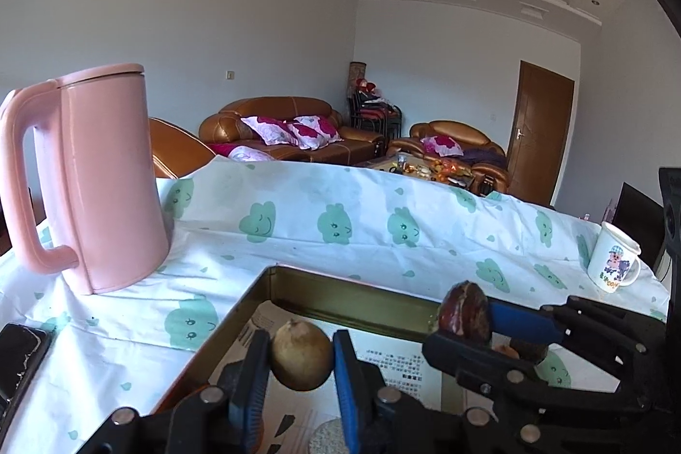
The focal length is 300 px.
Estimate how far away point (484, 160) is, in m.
2.93
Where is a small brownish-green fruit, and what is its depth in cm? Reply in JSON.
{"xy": [302, 351], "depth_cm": 10.5}
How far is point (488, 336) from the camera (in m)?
0.12
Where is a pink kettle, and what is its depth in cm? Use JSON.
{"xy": [87, 118], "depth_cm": 17.6}
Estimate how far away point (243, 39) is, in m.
2.27
